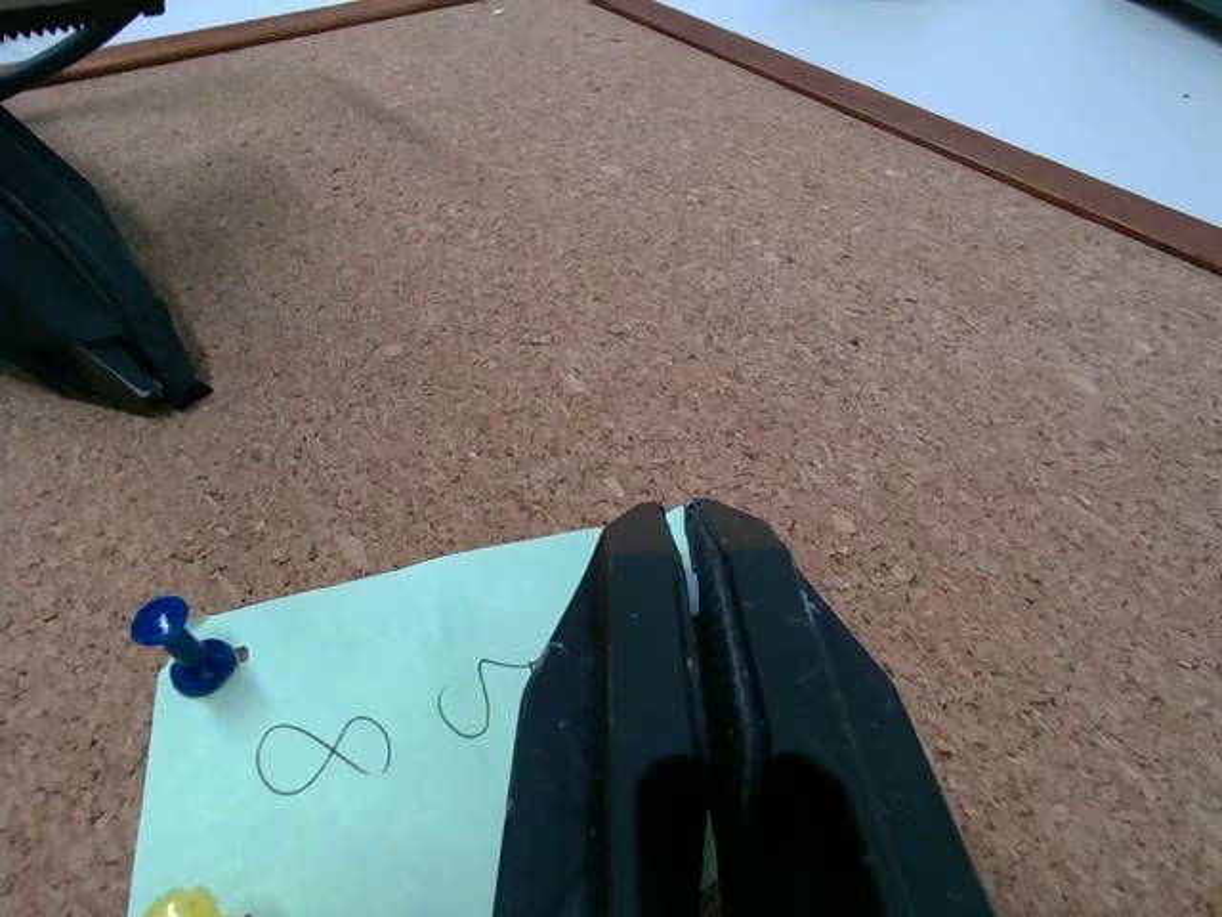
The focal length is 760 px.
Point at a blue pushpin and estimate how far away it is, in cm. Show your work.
Position in the image: (205, 663)
Edges: (143, 607), (221, 685)
Span in the image = √((221 - 143)² + (685 - 607)²) = 110 px
True span ≈ 1.4 cm
Distance from the camera = focal length × true span / span in the image = 760 × 1.4 / 110 = 9.7 cm
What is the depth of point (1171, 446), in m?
0.131
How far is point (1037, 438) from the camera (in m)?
0.131
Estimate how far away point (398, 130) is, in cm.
20.9
